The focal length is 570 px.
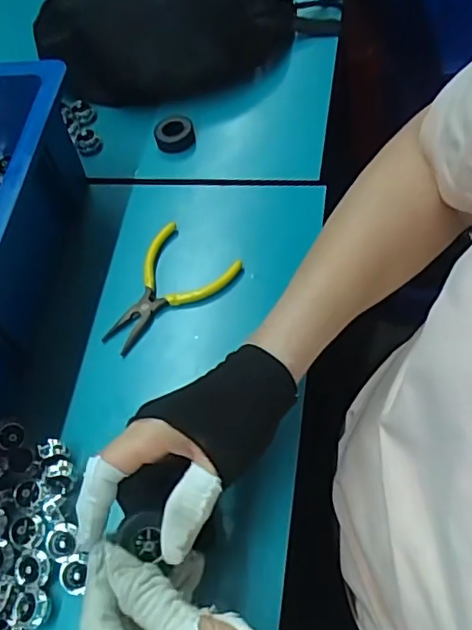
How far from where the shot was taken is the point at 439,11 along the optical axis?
102.5cm

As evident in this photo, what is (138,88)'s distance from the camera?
0.583 meters

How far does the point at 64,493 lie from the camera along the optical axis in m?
0.383

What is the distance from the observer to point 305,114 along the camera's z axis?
1.932 feet

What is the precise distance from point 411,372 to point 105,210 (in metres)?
0.336

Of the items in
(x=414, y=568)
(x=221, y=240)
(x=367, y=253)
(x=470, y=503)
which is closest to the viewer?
(x=470, y=503)

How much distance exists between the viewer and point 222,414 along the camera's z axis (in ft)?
1.121

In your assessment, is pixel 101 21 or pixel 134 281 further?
pixel 101 21

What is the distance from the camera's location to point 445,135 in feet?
1.166

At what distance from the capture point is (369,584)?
15.89 inches

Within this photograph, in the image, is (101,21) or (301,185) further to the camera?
(101,21)

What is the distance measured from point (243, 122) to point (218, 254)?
178mm

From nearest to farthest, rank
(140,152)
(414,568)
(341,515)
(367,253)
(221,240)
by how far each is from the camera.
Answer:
(414,568), (367,253), (341,515), (221,240), (140,152)

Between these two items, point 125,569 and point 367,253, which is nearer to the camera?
point 125,569

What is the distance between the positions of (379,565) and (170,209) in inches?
13.33

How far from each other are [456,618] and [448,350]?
128 millimetres

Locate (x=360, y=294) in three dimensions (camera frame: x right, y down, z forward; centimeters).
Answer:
(8.2, -1.3, 38.4)

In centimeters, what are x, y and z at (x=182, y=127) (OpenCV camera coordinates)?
(-5.3, -17.8, 55.1)

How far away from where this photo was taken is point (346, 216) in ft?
1.274

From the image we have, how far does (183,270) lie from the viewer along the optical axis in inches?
18.88

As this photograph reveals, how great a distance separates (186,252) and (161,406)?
0.183m

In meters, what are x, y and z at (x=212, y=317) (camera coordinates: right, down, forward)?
(-0.019, 0.002, 0.457)

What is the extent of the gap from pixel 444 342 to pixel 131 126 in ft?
1.349
